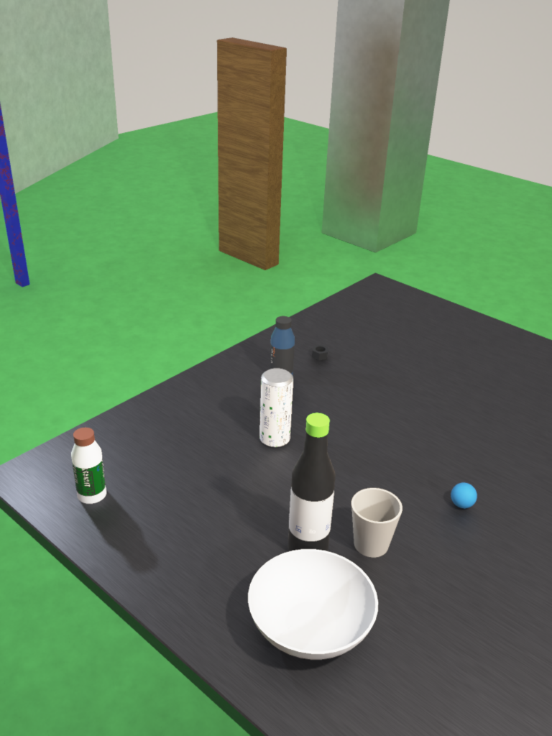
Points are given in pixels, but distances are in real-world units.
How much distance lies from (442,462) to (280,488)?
287 millimetres

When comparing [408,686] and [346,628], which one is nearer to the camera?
[408,686]

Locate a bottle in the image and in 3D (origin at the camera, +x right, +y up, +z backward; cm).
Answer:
(312, 489), at (4.9, -16.3, -98.9)

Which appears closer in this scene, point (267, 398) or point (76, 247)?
point (267, 398)

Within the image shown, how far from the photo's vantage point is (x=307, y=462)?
38.67 inches

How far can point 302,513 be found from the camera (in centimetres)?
101.6

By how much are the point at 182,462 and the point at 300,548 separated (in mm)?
284

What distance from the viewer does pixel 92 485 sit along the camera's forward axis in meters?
1.128

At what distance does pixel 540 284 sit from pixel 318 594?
3.343 m

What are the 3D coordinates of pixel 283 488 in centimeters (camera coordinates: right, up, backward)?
(1.2, -19.4, -119.1)

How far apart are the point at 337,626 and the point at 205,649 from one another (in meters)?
0.174

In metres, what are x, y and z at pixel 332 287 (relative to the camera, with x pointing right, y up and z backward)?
(0.295, 0.422, -3.850)

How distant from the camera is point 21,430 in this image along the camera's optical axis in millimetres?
2750

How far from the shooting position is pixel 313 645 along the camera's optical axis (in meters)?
0.938

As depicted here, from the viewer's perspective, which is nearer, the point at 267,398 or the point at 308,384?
the point at 267,398

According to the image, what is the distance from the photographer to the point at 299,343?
157.6cm

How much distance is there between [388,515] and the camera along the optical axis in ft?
3.556

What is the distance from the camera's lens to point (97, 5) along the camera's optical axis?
5355 millimetres
